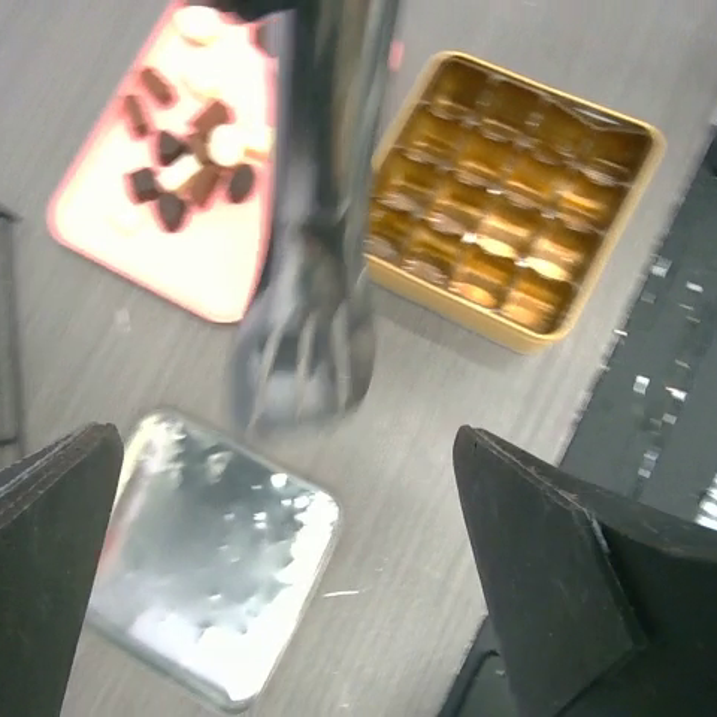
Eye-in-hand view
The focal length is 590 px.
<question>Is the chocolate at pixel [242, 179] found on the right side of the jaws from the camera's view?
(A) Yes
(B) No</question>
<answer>(B) No</answer>
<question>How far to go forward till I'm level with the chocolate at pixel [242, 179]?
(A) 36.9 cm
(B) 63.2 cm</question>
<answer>(A) 36.9 cm</answer>
